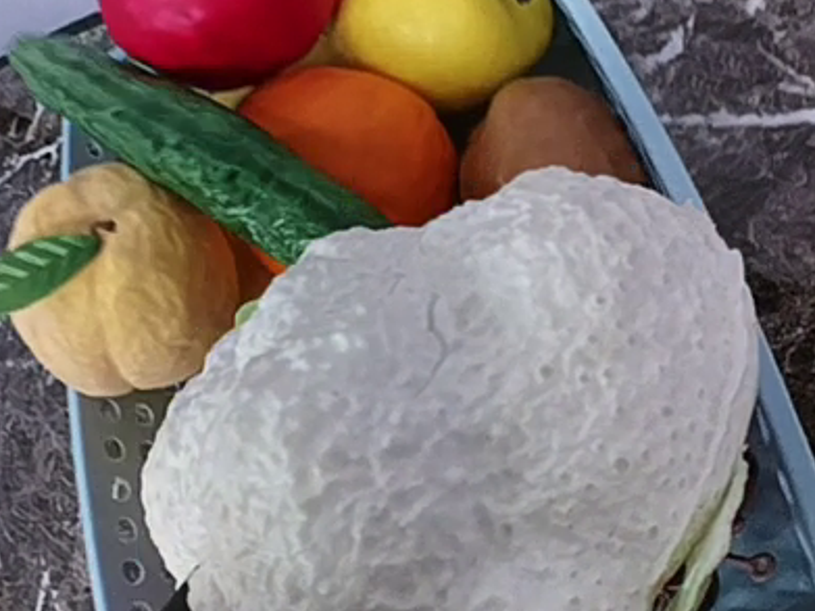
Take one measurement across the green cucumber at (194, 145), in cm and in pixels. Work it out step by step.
True size ≈ 2.7 cm
Edge pixels: (167, 188), (220, 105)
Size in pixels = √((220 - 167)² + (188 - 105)²) = 98 px
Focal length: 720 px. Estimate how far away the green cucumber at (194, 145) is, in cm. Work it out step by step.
Depth = focal length × true size / size in pixels = 720 × 2.7 / 98 = 19.8 cm
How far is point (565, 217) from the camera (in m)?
0.085
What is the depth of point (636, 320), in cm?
7.8
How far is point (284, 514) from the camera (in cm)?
7.0
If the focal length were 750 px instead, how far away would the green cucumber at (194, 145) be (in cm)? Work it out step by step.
Depth = focal length × true size / size in pixels = 750 × 2.7 / 98 = 20.7 cm
